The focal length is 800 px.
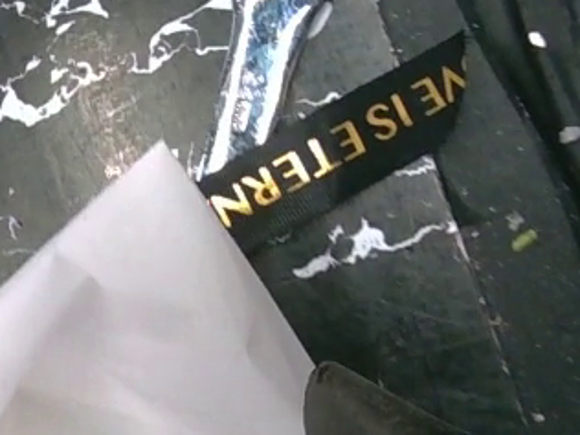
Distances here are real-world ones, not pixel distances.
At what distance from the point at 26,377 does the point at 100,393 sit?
22 millimetres

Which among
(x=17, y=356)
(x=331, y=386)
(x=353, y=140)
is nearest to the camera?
(x=331, y=386)

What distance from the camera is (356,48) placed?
0.23 m

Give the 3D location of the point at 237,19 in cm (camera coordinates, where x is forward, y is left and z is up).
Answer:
(23.4, 1.6, 5.6)

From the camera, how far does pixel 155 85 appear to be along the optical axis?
236 mm

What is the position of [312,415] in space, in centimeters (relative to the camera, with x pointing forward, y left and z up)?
(14.9, -0.4, -3.7)

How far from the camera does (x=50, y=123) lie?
0.24m

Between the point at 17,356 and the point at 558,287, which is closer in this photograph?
the point at 17,356

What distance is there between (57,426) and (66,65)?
0.357 feet

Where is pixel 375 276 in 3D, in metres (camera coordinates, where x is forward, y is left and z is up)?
(0.233, -0.023, -0.017)

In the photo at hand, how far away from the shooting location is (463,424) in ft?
0.76

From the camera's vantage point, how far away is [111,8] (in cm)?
23.7

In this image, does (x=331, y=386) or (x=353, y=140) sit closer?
(x=331, y=386)

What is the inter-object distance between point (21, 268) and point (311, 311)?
0.292 feet

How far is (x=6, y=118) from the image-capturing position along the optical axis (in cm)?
23.8

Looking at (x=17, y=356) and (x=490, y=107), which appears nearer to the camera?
(x=17, y=356)

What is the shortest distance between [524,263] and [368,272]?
4.1 cm

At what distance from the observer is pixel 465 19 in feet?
0.78

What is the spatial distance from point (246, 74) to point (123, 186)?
48 mm

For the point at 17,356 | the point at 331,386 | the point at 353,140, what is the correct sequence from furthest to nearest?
1. the point at 353,140
2. the point at 17,356
3. the point at 331,386

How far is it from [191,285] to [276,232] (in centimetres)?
3.0

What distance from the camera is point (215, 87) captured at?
0.774 feet

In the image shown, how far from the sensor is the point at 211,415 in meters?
0.22
